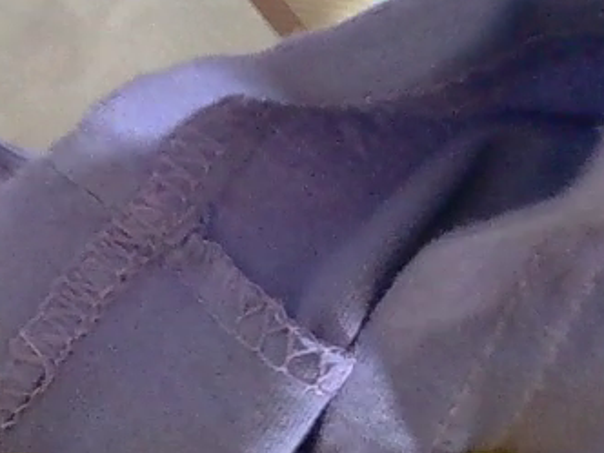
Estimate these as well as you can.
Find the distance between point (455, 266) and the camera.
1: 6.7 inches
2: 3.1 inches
2
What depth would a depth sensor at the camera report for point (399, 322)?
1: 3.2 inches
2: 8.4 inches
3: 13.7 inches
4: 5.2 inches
1
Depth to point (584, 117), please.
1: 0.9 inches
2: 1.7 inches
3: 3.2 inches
3
